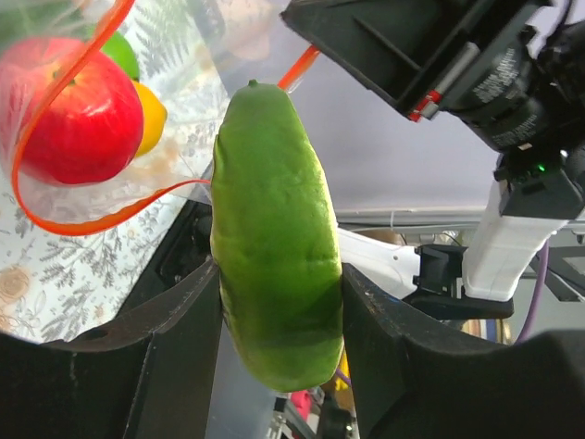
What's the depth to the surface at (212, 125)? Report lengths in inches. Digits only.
23.5
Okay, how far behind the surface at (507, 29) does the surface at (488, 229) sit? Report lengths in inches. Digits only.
7.4
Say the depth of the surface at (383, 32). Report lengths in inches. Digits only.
7.9
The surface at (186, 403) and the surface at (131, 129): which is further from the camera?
surface at (131, 129)
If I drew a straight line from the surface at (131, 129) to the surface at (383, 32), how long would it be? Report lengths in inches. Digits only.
5.9
